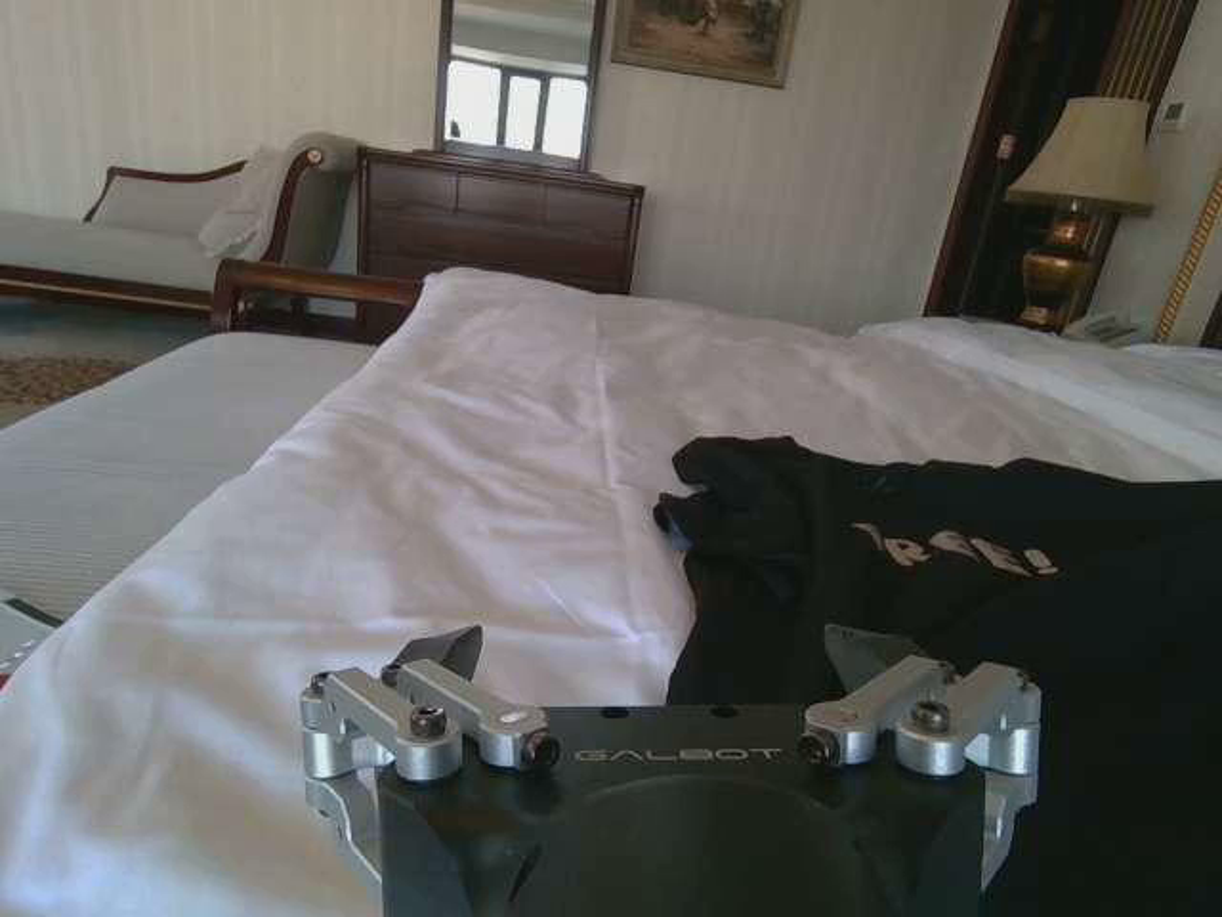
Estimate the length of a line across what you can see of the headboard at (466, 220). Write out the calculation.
Physical size ~ 113.9 cm
Edge pixels: (359, 208), (636, 239)
Apparent size = sqrt((636 - 359)**2 + (239 - 208)**2) = 279 px
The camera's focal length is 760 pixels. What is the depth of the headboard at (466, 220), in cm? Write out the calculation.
Depth = focal length * physical size / apparent size = 760 * 113.9 / 279 = 310.3 cm
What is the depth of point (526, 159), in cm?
344.8
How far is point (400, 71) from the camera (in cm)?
330.1
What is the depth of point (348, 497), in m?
0.534
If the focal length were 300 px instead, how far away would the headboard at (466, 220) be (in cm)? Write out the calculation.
Depth = focal length * physical size / apparent size = 300 * 113.9 / 279 = 122.5 cm
